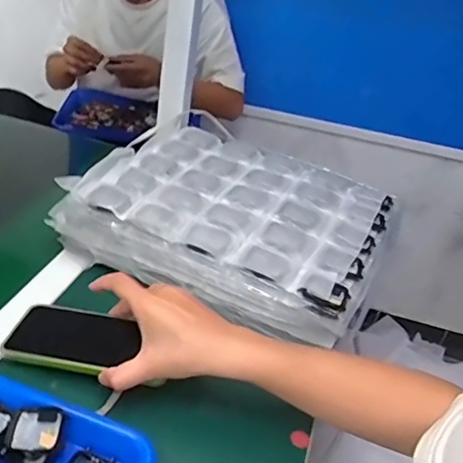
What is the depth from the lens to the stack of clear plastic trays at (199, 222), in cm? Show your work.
Edges: (56, 179), (369, 282)
True size across the view: about 39.6 cm
Size in pixels = sqrt((369 - 56)^2 + (282 - 179)^2) = 330 px
Focal length: about 550 px
Depth = focal length * true size / size in pixels = 550 * 39.6 / 330 = 66.0 cm
